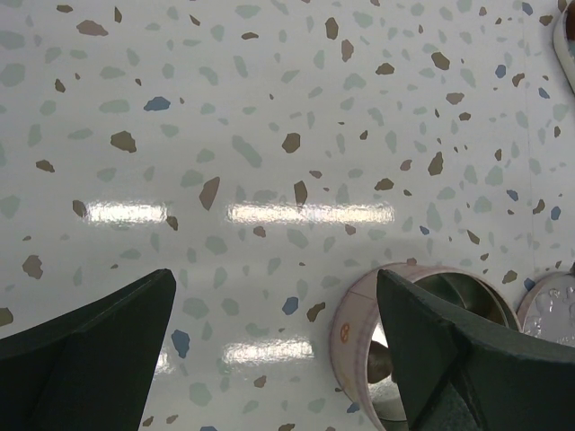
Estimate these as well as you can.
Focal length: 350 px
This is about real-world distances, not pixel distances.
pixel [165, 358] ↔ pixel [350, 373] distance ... 0.138 m
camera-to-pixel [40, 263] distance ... 0.244 m
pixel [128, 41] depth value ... 0.267 m
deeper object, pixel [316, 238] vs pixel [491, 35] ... pixel [491, 35]
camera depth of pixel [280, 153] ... 0.291 m
